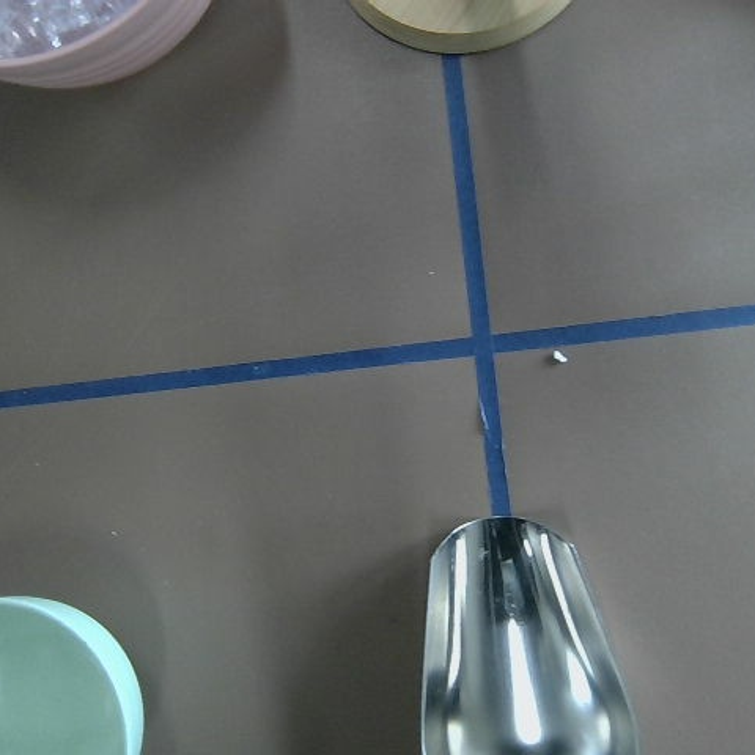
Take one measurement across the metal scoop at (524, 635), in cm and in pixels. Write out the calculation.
Real size ≈ 8.5 cm
Endpoints: (425, 635), (604, 635)
Size in pixels = 604 − 425 = 179 px
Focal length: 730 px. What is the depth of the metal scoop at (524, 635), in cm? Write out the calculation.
Distance = focal length × real size ÷ size in pixels = 730 × 8.5 ÷ 179 = 34.7 cm
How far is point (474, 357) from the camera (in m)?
0.382
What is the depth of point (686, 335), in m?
0.368
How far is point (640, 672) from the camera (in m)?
0.363
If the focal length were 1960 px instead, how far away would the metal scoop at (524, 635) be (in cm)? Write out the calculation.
Distance = focal length × real size ÷ size in pixels = 1960 × 8.5 ÷ 179 = 93.1 cm
